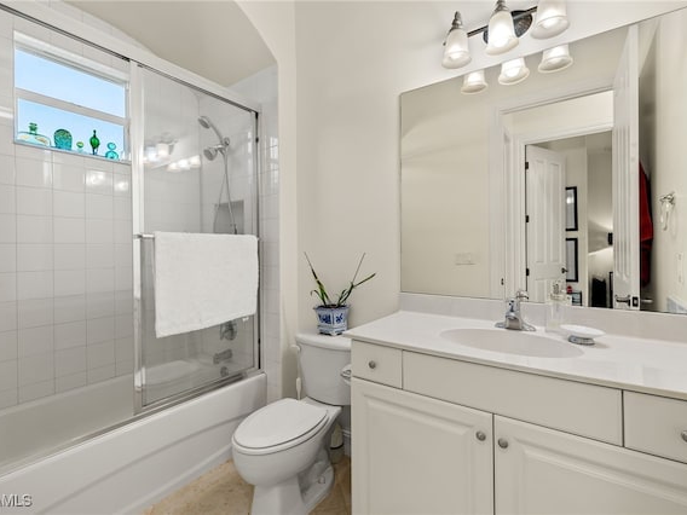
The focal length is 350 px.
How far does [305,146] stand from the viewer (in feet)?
6.87

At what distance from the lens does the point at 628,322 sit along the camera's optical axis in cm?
121

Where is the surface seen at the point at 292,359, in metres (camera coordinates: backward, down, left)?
(-2.12, 0.62, 0.32)

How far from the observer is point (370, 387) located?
1214mm

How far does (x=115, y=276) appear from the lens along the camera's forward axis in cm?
209

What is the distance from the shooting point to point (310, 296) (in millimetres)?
2084

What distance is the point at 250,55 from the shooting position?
2043mm

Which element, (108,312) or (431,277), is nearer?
(431,277)

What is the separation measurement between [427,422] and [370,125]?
4.63 ft

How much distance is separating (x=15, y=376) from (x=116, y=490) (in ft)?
2.93

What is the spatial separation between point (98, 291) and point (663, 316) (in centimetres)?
264

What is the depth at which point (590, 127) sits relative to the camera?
128 centimetres

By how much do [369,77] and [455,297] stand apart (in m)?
1.20

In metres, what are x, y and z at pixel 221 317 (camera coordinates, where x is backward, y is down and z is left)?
(-1.79, 0.31, 0.63)

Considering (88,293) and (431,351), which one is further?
(88,293)

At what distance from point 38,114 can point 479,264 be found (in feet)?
7.63

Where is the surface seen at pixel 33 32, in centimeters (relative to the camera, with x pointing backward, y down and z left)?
(-153, -101, 139)

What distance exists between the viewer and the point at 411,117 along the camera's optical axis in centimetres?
168

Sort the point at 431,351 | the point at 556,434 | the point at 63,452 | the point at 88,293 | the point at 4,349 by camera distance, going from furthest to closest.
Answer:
the point at 88,293 > the point at 4,349 > the point at 63,452 > the point at 431,351 > the point at 556,434

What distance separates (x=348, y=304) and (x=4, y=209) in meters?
1.79

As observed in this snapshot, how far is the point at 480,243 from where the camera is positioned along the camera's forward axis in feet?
4.98

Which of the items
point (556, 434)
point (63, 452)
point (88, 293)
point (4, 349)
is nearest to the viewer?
point (556, 434)
